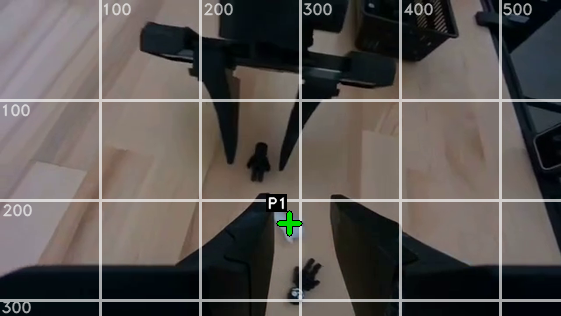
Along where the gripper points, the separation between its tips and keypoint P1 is 10 centimetres.
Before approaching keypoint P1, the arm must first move 1 centimetre to the left and 7 centimetres down.
